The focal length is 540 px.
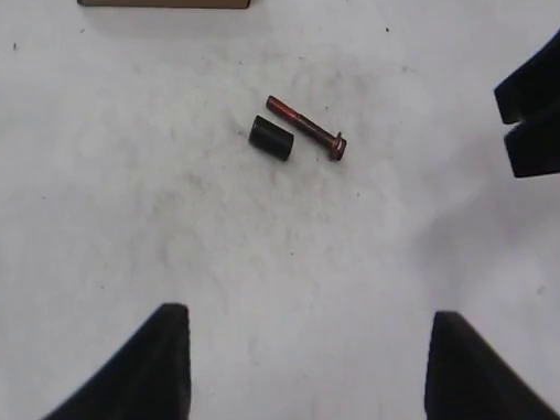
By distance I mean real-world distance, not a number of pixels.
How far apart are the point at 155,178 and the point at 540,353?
0.277m

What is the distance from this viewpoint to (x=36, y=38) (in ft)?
1.115

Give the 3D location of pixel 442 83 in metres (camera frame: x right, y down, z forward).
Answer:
(0.139, -0.108, 0.456)

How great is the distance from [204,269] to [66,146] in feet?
0.341

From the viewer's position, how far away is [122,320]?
0.928ft

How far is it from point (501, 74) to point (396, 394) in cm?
31.3

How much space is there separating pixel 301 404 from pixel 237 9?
0.281m

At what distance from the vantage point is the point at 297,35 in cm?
42.3

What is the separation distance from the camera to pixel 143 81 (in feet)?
1.156

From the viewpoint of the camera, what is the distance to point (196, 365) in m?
0.286

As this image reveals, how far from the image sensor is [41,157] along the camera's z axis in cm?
30.6

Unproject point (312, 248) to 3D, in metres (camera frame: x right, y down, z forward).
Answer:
(0.021, 0.024, 0.346)

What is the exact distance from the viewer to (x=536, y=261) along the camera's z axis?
403mm

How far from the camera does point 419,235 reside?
0.378m

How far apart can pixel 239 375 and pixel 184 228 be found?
0.286 feet

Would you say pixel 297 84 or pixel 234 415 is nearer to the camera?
pixel 234 415

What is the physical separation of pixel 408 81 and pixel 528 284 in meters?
0.184

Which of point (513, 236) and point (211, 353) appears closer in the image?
point (211, 353)

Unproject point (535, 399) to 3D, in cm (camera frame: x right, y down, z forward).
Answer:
(4.1, 3.0, 8.8)

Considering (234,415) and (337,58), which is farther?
(337,58)

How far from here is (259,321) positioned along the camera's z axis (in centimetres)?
31.3
